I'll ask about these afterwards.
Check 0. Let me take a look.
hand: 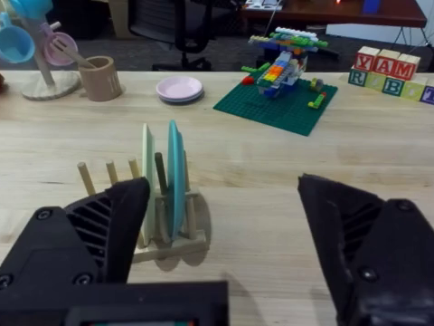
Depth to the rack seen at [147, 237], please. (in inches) 11.8 inches
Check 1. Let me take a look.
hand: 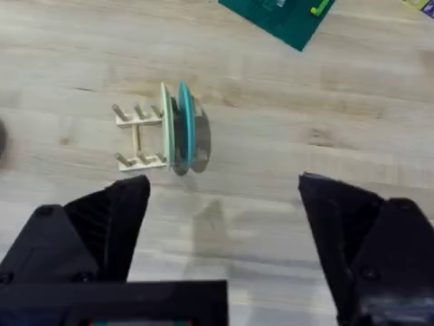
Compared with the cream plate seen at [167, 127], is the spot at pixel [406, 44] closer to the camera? no
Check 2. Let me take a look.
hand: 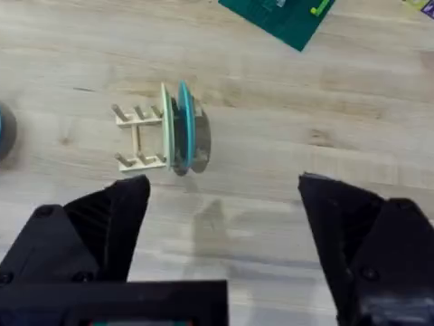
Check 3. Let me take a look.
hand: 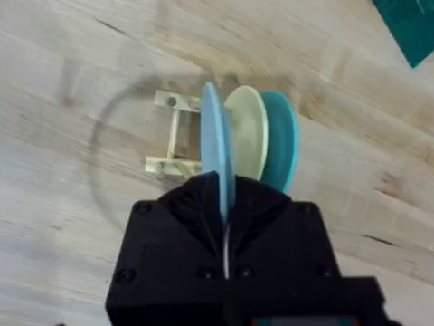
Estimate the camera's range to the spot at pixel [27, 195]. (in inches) 13.2 inches
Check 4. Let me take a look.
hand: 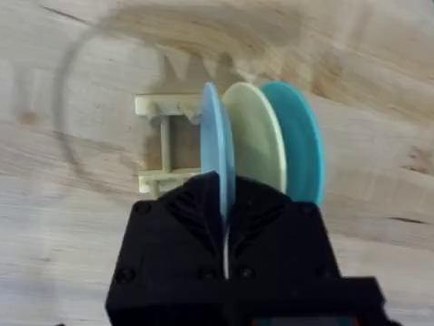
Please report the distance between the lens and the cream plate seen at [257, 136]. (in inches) 8.6 inches
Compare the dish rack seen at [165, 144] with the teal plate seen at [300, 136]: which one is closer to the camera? the teal plate
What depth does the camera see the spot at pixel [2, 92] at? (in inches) 10.1 inches
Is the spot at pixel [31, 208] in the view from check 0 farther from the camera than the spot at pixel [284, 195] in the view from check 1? no
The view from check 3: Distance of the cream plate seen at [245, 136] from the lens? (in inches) 11.0 inches
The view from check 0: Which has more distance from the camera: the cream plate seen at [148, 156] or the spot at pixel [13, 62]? the spot at pixel [13, 62]
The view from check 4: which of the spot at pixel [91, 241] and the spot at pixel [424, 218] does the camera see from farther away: the spot at pixel [424, 218]
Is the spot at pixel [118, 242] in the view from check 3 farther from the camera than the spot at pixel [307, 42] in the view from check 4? yes
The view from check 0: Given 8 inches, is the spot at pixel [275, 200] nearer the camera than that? no
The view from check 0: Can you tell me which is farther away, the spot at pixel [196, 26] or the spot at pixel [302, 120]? the spot at pixel [196, 26]
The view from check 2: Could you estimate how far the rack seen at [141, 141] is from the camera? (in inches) 19.5 inches
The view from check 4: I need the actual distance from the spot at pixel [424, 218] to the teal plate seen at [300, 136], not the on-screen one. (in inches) 10.9 inches
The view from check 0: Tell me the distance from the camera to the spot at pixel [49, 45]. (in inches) 21.8 inches
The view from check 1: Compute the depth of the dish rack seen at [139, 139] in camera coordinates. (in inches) 19.4 inches
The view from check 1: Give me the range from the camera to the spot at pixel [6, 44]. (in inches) 20.6 inches
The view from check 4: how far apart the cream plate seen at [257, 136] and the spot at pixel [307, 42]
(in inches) 5.2 inches
